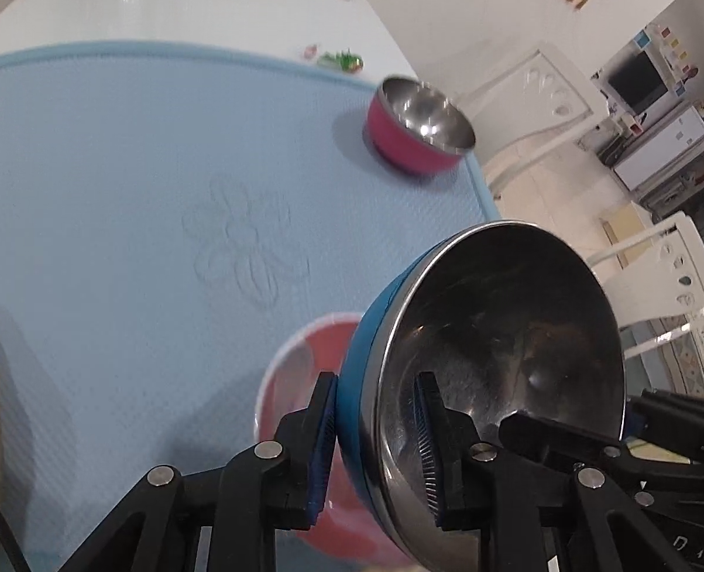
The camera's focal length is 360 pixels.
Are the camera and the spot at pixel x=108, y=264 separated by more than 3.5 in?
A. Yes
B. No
A.
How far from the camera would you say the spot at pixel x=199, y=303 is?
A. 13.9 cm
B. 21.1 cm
B.
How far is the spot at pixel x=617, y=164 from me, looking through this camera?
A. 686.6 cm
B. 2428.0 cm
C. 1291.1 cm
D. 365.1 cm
D.
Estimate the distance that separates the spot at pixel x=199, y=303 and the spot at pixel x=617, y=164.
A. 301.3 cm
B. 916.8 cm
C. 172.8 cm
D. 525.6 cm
D.
